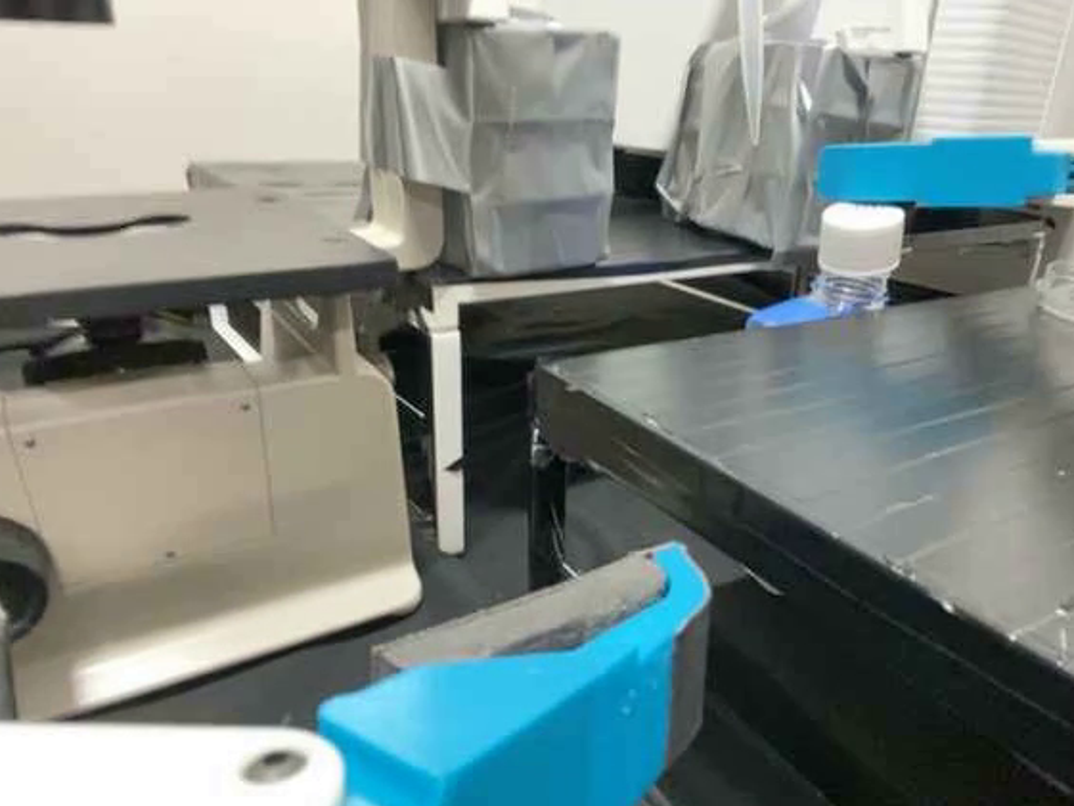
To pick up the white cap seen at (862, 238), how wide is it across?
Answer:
I'd put it at 3.8 cm.
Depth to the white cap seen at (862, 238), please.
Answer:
Close to 40.4 cm.
